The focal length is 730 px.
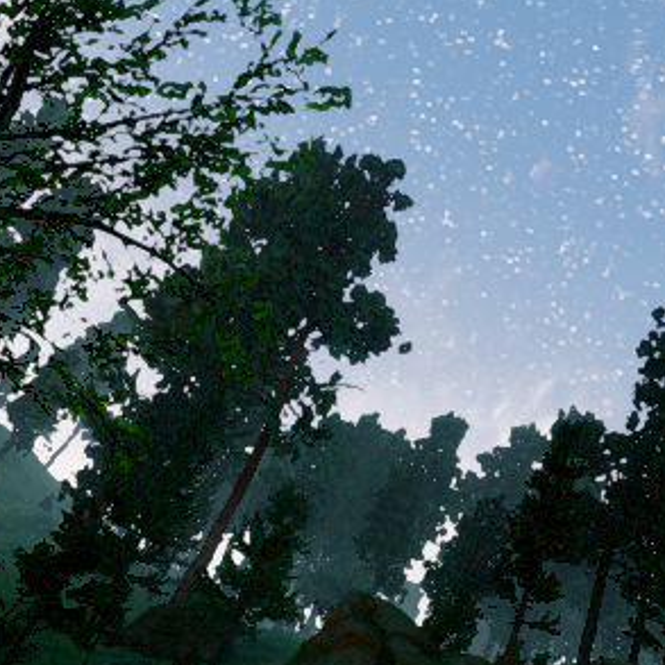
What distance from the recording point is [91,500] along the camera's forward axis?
41492 mm

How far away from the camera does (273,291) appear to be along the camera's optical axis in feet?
228

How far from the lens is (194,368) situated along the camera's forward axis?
76.4m

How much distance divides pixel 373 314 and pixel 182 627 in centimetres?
3433

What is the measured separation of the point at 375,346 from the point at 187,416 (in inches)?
819

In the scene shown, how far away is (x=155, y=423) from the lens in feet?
233

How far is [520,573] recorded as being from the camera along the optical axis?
43.5 meters

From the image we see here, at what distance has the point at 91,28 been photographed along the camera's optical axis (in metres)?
15.6

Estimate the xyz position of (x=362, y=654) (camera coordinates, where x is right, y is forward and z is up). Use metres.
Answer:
(1.52, 36.53, -16.48)

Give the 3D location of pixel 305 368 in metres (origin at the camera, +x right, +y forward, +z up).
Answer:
(-2.67, 71.86, -3.71)

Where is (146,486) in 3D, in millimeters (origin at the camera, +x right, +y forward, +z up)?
(-17499, 67984, -14633)

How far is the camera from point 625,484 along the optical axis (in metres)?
59.9

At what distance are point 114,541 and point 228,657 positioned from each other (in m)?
30.3

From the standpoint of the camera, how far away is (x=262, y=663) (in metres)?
65.3

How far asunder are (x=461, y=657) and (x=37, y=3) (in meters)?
37.8

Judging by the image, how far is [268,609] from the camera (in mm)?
59722
